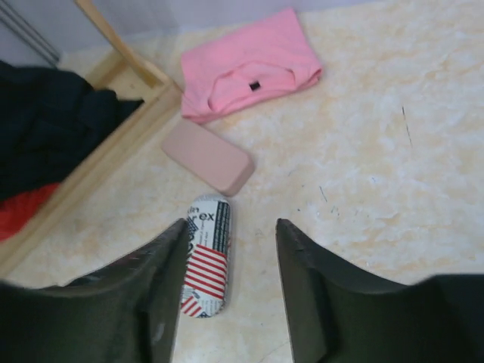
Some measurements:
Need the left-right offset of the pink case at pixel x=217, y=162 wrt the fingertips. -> 1.2 in to the left
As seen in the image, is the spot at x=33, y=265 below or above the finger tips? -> below
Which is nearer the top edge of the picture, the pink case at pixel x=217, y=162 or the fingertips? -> the pink case at pixel x=217, y=162
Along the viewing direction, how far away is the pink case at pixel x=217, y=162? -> about 17.3 in
